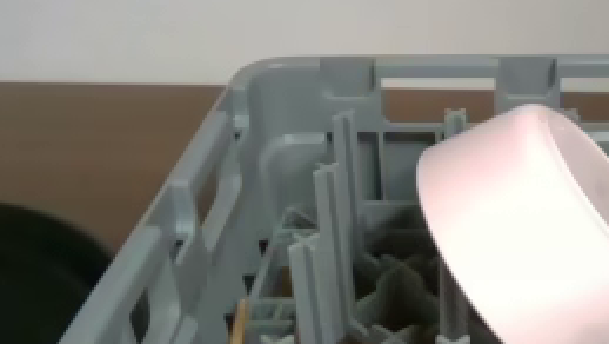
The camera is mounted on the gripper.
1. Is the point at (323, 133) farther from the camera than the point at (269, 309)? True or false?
True
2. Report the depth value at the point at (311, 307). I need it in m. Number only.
0.301
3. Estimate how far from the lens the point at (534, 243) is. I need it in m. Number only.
0.249
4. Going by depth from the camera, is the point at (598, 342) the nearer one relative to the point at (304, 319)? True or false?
True
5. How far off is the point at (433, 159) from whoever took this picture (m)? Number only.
0.292
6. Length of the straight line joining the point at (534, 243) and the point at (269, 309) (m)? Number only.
0.162
